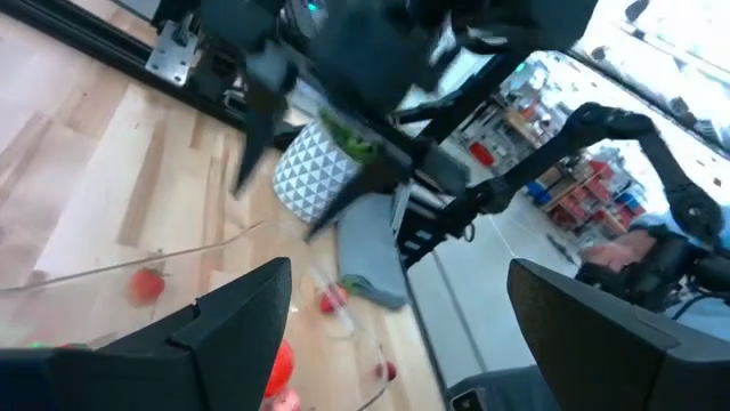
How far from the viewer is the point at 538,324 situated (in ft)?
0.298

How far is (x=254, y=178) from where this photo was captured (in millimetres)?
529

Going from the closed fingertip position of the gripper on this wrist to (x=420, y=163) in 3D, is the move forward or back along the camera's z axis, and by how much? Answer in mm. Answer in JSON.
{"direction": "forward", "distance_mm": 112}

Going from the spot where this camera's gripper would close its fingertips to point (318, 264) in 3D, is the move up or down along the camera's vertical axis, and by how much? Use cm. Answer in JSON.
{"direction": "down", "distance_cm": 5.5}

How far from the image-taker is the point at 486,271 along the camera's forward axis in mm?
3384

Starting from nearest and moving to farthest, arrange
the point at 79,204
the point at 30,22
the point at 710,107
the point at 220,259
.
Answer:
the point at 79,204
the point at 220,259
the point at 30,22
the point at 710,107

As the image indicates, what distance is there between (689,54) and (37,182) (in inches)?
214.32

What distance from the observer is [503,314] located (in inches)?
118.79

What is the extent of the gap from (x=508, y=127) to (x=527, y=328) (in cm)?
529.5

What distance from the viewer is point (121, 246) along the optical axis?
33.3 cm

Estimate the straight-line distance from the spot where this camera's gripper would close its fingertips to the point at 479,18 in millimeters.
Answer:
156

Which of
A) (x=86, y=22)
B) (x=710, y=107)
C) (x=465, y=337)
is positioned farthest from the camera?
(x=710, y=107)

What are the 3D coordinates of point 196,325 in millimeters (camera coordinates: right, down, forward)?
(-30, 20, 65)

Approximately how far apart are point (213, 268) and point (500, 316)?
9.644 ft

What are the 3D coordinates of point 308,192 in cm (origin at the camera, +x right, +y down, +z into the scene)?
(-8.2, -2.4, 51.0)

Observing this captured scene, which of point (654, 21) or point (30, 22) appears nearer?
point (30, 22)

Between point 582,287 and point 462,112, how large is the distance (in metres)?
0.592

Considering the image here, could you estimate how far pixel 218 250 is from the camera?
403mm

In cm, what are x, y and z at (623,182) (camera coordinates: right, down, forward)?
(317.7, -34.2, 455.5)

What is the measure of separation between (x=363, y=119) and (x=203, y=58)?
0.405 meters

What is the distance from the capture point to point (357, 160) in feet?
1.606

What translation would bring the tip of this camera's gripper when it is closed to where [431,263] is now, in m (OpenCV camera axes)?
(0.467, 0.382, 2.664)

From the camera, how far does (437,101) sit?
2.089ft

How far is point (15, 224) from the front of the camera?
0.942 ft

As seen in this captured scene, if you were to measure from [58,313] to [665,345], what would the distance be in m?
0.349

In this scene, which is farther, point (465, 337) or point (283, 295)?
point (465, 337)

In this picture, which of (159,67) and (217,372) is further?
(159,67)
